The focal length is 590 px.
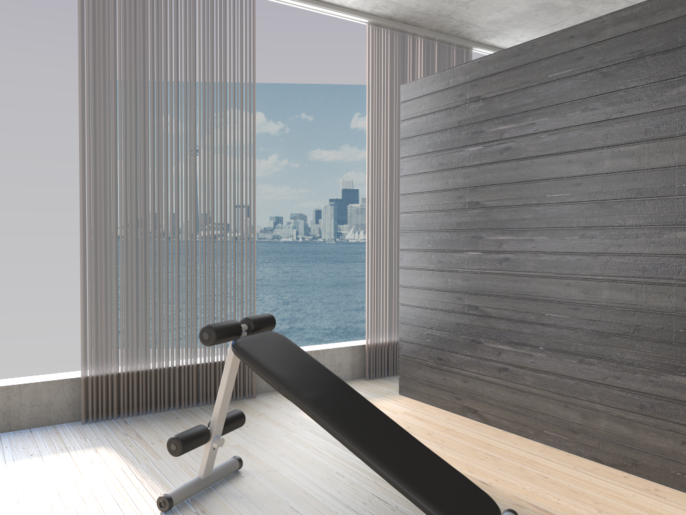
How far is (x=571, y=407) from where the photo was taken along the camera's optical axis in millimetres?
2991

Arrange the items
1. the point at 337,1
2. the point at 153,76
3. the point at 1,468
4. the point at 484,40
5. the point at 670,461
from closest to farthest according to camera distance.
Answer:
the point at 670,461 < the point at 1,468 < the point at 153,76 < the point at 337,1 < the point at 484,40

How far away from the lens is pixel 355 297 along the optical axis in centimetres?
3348

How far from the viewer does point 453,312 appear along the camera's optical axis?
3.70 m

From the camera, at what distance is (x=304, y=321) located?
33.3 meters

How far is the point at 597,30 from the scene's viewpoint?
9.34 ft

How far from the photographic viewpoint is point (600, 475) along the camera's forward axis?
2717 mm

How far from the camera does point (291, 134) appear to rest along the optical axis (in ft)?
108

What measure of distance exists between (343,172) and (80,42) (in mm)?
30083

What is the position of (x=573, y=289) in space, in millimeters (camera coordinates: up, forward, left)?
(-159, 2973, -1155)

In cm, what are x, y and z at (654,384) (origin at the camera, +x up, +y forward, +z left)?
(-56, 264, -138)

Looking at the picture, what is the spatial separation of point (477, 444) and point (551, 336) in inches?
27.1

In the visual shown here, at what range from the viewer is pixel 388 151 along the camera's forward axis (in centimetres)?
468

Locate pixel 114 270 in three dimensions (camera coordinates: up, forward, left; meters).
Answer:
(-0.08, 3.52, 1.36)

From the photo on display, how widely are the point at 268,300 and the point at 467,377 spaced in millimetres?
30041

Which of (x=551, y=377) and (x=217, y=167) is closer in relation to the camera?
(x=551, y=377)

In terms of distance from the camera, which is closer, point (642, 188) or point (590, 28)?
point (642, 188)

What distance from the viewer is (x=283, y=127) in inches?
1298

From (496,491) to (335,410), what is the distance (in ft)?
2.92

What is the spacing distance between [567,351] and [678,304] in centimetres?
62

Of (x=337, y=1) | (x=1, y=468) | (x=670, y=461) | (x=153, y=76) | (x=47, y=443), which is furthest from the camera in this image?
(x=337, y=1)

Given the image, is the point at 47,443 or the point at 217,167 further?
the point at 217,167

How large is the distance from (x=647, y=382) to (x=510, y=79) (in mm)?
1726
